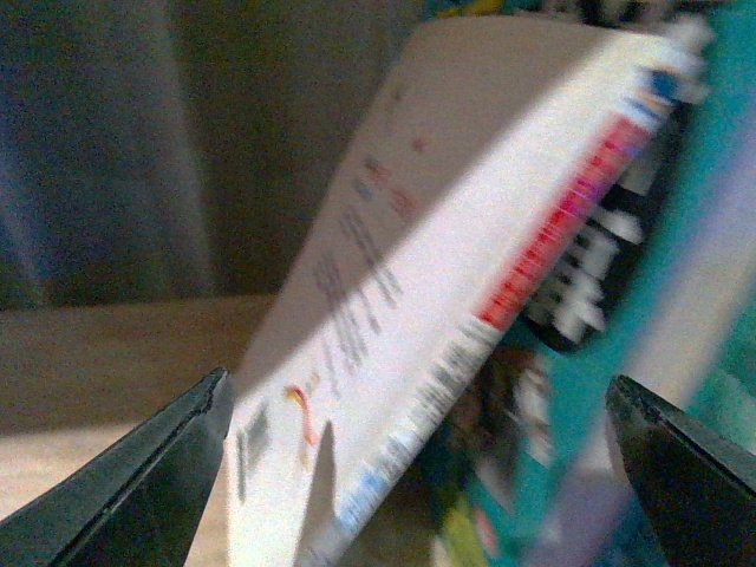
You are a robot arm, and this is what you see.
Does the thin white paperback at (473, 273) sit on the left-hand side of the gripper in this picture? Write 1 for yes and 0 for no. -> 0
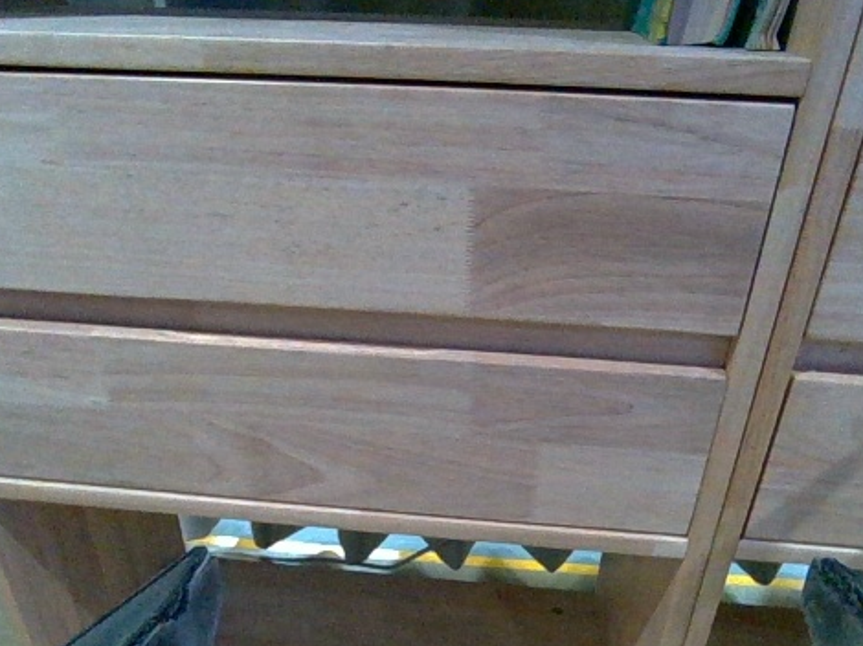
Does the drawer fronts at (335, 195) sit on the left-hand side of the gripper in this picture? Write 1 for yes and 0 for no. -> 1
